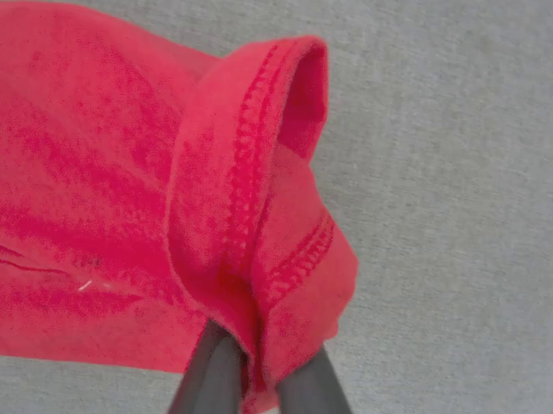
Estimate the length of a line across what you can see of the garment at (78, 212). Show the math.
Real size ~ 15.6 cm
Edges: (60, 359), (104, 15)
Apparent size = sqrt((104 - 60)**2 + (359 - 15)**2) = 347 px
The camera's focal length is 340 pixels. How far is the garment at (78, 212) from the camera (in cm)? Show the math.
Depth = focal length * real size / apparent size = 340 * 15.6 / 347 = 15.3 cm
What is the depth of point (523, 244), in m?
0.186
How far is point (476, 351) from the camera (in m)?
0.194
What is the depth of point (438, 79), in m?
0.164
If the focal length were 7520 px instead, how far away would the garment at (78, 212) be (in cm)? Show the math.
Depth = focal length * real size / apparent size = 7520 * 15.6 / 347 = 338.1 cm
